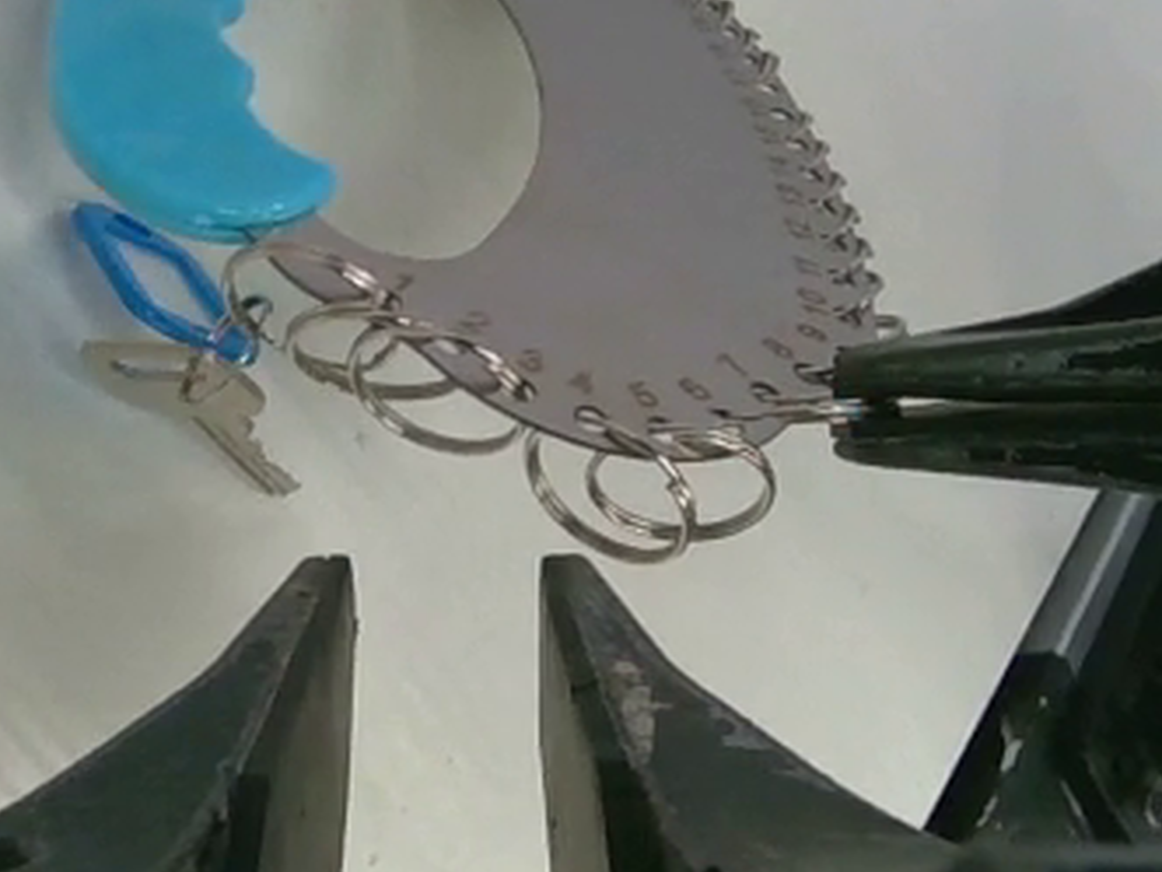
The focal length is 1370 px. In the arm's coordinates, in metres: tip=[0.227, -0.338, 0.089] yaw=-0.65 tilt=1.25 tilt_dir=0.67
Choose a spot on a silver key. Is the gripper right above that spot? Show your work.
Silver key: pixel (166, 376)
Going straight down, the gripper lands at: (145, 649)
Error right in the image ≈ 0.000 m
Error up in the image ≈ 0.043 m
Image right, in the arm's axes = (cos(yaw), sin(yaw)) = (cos(-0.65), sin(-0.65)) = (0.796, -0.605)
Image up, in the arm's axes = (-sin(yaw), cos(yaw)) = (0.605, 0.796)
Move = error right · image right + error up · image up = 0.000 · (0.796, -0.605) + 0.043 · (0.605, 0.796) = (0.026, 0.034) m
Goal = tip + move = (0.227, -0.338) + (0.026, 0.034) = (0.253, -0.304) m
Length of the move = √(0.026² + 0.034²) = 0.043 m
Lined up (within 0.02 m)? 0.043 ≥ 0.02, so no
